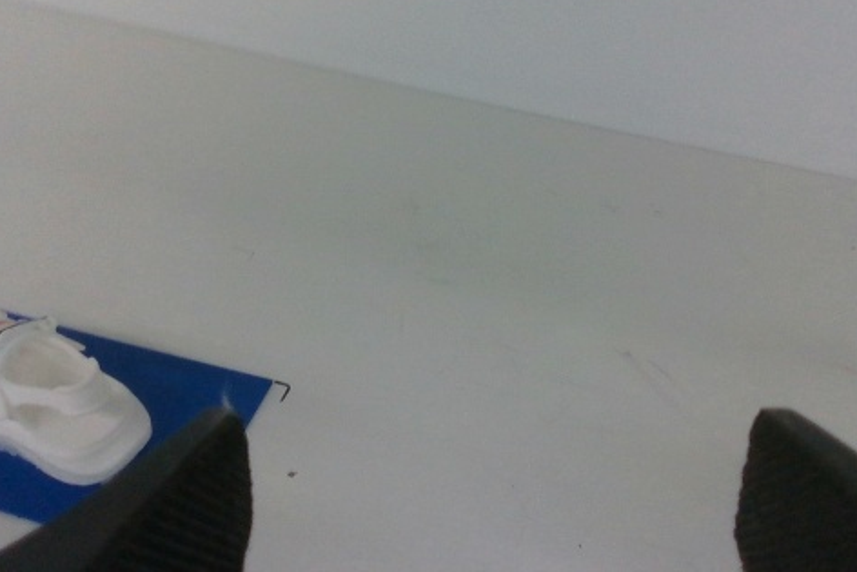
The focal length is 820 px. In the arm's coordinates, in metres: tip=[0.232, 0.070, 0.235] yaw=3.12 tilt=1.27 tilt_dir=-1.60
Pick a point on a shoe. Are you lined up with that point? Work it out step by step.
Shoe: at (31, 400)
Spot straight below the gripper: below the image
Error right in the image ≈ -0.184 m
Error up in the image ≈ 0.163 m
Image right, in the arm's axes = (cos(yaw), sin(yaw)) = (cos(3.12), sin(3.12)) = (-1.000, 0.022)
Image up, in the arm's axes = (-sin(yaw), cos(yaw)) = (-0.022, -1.000)
Move = error right × image right + error up × image up = -0.184 × (-1.000, 0.022) + 0.163 × (-0.022, -1.000) = (0.180, -0.167) m
Goal = tip + move = (0.232, 0.070) + (0.180, -0.167) = (0.412, -0.097) m
Length of the move = √(0.180² + (-0.167)²) = 0.246 m
Lined up (within 0.02 m)? 0.246 ≥ 0.02, so no
